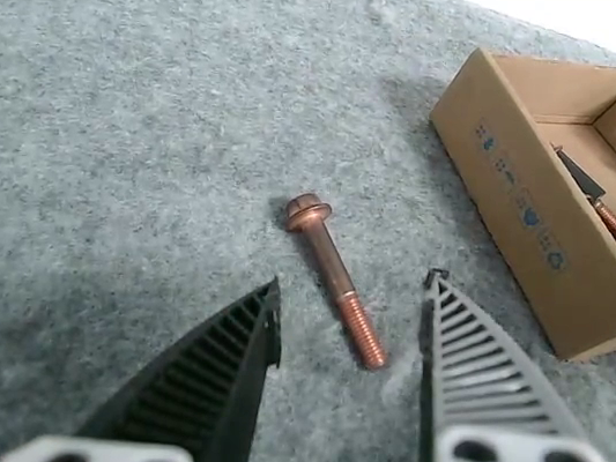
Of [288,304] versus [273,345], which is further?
[288,304]

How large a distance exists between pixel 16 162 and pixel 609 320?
9.86 inches

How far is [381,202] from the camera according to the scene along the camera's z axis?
26.6 cm

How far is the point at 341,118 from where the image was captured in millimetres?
298

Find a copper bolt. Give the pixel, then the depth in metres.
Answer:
[336,281], 0.217 metres

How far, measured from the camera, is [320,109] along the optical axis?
11.68 inches

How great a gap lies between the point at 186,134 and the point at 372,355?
0.135 metres

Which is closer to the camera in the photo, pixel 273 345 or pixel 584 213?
pixel 273 345

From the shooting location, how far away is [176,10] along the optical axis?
0.310 meters

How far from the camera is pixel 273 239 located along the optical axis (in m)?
0.229

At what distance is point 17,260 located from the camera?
0.187 meters

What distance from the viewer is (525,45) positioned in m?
0.439

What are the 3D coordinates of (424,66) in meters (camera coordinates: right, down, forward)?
(0.083, -0.117, 0.367)

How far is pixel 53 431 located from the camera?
0.523 feet

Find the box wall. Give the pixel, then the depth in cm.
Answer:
(533,215), 25.0 cm

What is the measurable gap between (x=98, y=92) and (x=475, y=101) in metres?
0.196

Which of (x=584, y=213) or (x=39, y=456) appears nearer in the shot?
(x=39, y=456)

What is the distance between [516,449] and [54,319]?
0.155 m

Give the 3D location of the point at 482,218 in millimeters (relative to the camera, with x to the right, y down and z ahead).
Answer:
(95, -7, 283)
